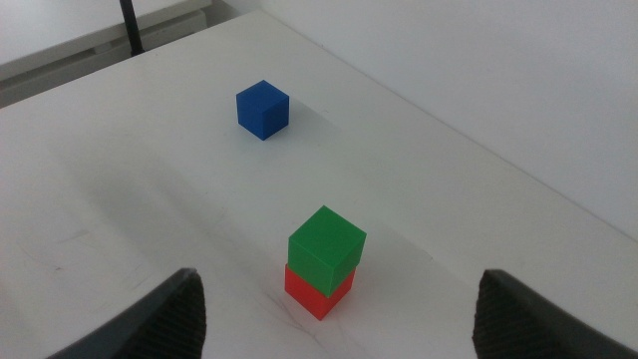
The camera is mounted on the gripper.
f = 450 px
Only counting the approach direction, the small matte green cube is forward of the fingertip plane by 243 mm.
